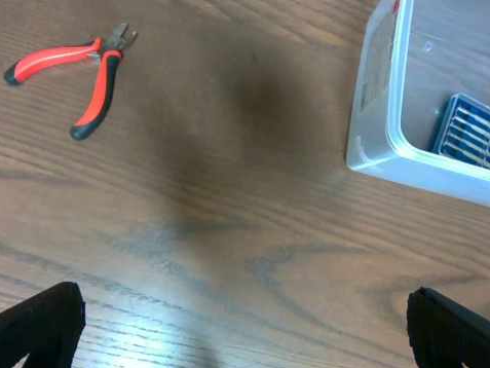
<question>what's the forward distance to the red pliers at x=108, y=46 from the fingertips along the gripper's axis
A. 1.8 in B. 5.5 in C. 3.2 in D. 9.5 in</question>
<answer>D</answer>
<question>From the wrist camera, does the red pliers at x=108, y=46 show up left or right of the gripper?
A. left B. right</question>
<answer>A</answer>
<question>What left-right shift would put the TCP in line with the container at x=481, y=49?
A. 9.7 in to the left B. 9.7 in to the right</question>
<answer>B</answer>
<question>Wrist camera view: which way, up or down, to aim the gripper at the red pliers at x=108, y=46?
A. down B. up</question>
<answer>B</answer>
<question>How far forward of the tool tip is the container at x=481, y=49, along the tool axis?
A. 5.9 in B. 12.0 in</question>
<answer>B</answer>
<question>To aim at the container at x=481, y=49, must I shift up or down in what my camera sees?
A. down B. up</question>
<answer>B</answer>
